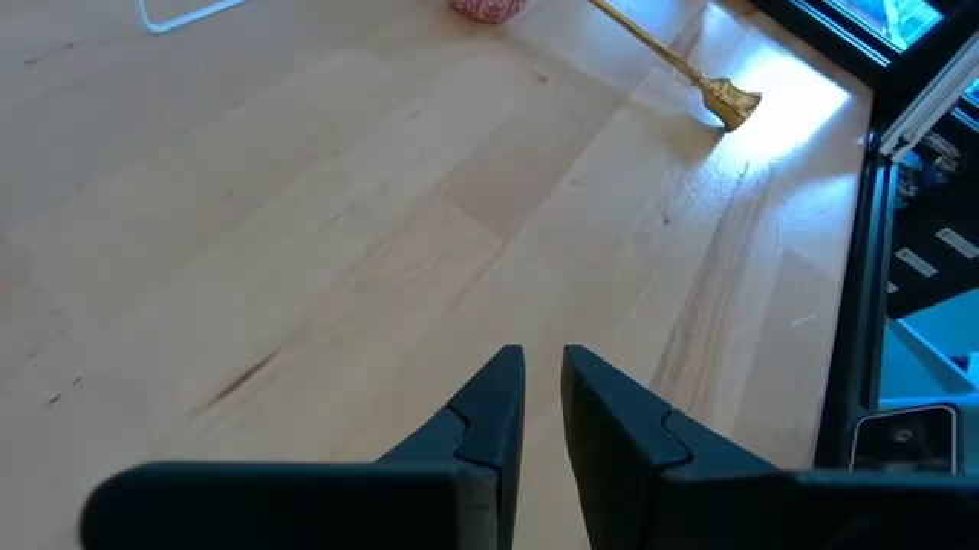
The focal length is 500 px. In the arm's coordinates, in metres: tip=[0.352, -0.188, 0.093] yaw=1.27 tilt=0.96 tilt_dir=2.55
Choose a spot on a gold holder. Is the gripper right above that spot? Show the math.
Gold holder: pixel (728, 101)
Going straight down, the gripper lands at: (423, 457)
Error right in the image: about 0.178 m
Error up in the image: about 0.231 m
Image right, in the arm's axes = (cos(yaw), sin(yaw)) = (cos(1.27), sin(1.27)) = (0.296, 0.955)
Image up, in the arm's axes = (-sin(yaw), cos(yaw)) = (-0.955, 0.296)
Move = error right * image right + error up * image up = 0.178 * (0.296, 0.955) + 0.231 * (-0.955, 0.296) = (-0.168, 0.238) m
New position = tip + move = (0.352, -0.188) + (-0.168, 0.238) = (0.184, 0.050) m
Length of the move = sqrt((-0.168)^2 + 0.238^2) = 0.291 m
Lined up (within 0.02 m)? 0.291 >= 0.02, so no
